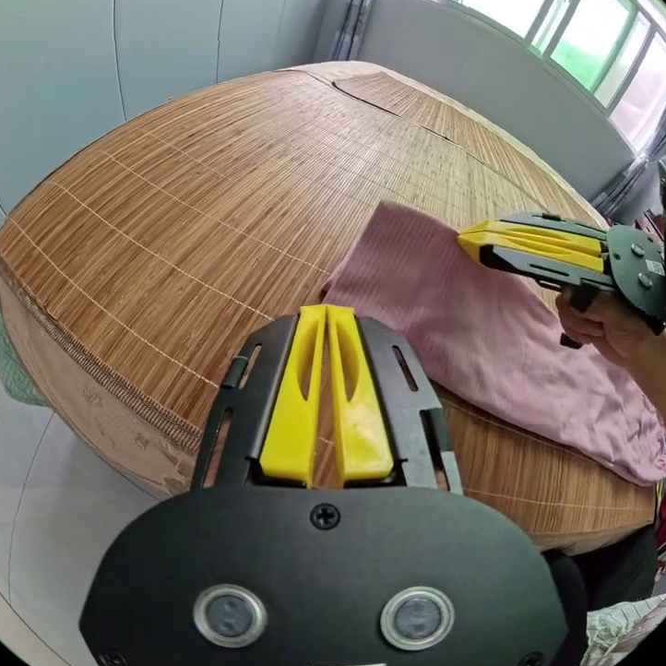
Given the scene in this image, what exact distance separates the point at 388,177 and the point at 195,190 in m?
0.291

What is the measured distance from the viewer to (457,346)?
0.763ft

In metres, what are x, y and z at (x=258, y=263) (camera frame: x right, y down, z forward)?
(-0.070, -0.065, 0.234)

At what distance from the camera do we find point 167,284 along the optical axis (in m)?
0.198

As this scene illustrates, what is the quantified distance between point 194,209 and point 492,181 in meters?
0.663

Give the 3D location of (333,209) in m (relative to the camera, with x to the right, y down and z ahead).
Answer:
(0.001, -0.150, 0.296)

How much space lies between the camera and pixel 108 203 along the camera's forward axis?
0.198m

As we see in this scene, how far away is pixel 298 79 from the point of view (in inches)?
19.14

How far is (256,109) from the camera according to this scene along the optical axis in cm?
35.8

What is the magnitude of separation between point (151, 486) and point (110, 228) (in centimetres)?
24.6

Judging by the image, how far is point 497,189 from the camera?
19.63 inches

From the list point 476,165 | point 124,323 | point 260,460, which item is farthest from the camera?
point 476,165

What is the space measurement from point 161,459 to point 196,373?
0.071 meters

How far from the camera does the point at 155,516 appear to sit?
43mm

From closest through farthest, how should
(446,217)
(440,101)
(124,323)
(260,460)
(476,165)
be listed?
(260,460), (124,323), (446,217), (476,165), (440,101)

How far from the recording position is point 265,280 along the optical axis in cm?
22.8

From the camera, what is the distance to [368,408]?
0.259 ft

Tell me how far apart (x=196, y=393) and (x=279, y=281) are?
121 mm

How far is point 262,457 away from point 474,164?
75.6 cm

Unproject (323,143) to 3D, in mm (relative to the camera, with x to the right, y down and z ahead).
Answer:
(-14, -315, 365)

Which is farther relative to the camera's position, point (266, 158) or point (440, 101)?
point (440, 101)

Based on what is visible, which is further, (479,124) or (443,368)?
(479,124)
